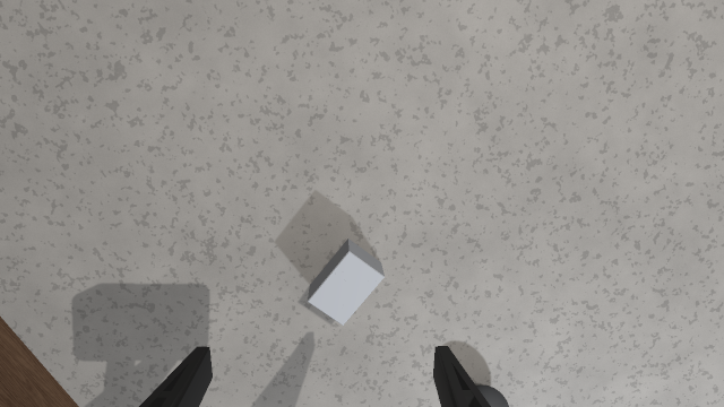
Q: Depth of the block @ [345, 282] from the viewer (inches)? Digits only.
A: 11.9
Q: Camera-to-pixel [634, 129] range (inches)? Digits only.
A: 12.4
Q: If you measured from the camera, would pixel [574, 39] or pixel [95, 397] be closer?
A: pixel [574, 39]
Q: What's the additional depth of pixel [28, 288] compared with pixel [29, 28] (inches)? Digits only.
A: 1.7
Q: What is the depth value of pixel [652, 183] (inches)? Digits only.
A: 12.8
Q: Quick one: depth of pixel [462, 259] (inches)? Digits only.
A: 13.1
